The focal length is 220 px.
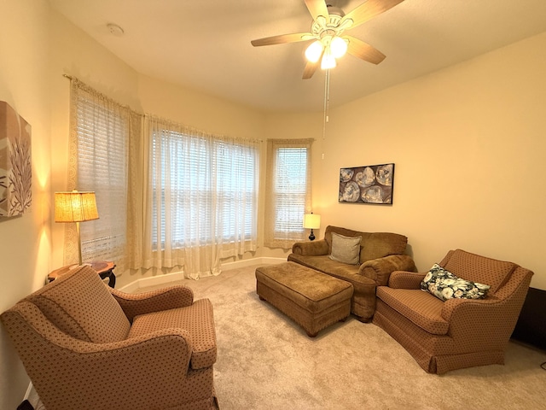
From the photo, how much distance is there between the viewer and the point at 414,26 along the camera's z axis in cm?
191

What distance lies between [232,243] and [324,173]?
6.77ft

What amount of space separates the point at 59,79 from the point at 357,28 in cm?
266

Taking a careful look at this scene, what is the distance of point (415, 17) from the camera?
1812 mm

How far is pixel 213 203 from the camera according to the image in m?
3.57

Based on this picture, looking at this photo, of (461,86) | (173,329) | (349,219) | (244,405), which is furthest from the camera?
(349,219)

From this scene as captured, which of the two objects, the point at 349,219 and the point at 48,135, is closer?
the point at 48,135

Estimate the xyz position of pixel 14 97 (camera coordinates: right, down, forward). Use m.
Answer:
(-1.47, -0.61, 1.27)

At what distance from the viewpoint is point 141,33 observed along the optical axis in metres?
2.11

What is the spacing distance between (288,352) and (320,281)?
0.76 meters

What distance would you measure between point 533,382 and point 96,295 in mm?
3080

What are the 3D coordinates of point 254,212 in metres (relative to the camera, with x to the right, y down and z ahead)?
(-0.33, 0.13, 4.04)

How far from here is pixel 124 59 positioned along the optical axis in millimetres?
2566

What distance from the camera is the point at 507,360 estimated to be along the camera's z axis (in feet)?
6.10

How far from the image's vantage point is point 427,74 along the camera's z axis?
2699 mm

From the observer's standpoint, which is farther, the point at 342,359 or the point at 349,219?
the point at 349,219

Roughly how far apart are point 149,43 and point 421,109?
319 cm

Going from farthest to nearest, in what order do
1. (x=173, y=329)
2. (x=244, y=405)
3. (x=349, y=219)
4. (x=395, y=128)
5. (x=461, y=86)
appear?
1. (x=349, y=219)
2. (x=395, y=128)
3. (x=461, y=86)
4. (x=244, y=405)
5. (x=173, y=329)

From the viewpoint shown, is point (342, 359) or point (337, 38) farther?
point (342, 359)

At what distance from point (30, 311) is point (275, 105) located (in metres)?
3.70

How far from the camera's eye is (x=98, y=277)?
147 centimetres

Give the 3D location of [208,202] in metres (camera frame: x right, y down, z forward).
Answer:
(-1.03, -0.03, 3.55)

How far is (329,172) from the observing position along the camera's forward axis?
394 centimetres
